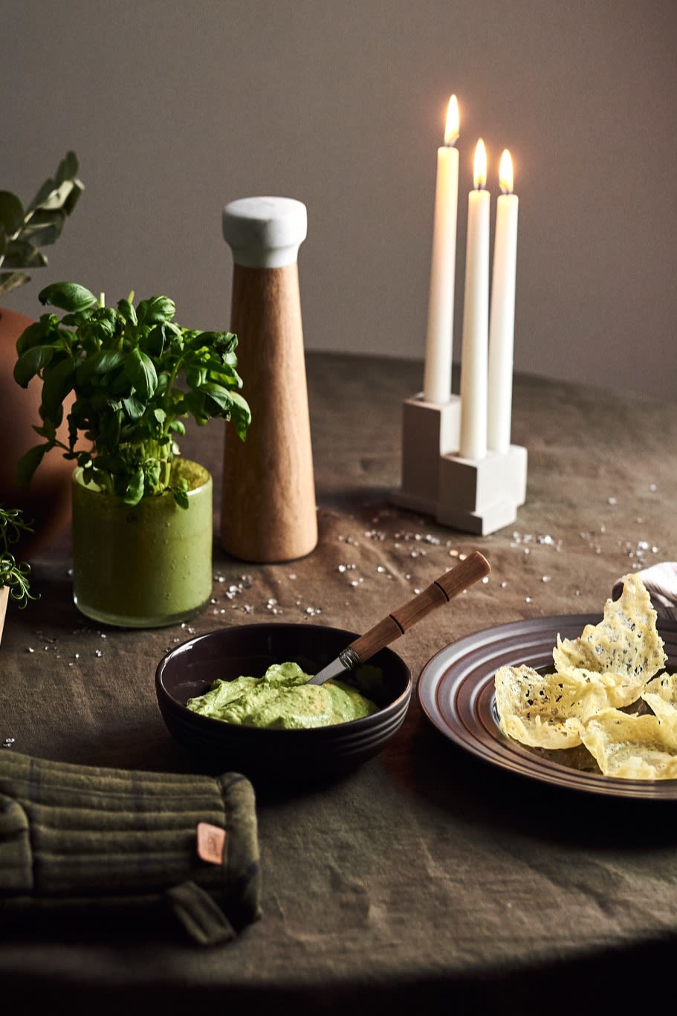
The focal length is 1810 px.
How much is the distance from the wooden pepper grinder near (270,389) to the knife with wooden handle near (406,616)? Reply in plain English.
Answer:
It comes to 288 millimetres.
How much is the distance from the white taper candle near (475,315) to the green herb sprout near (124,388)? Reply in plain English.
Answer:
It comes to 342 millimetres.
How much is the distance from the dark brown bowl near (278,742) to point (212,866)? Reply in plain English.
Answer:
It comes to 88 millimetres.
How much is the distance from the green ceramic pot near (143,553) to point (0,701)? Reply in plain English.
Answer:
It comes to 138 millimetres.
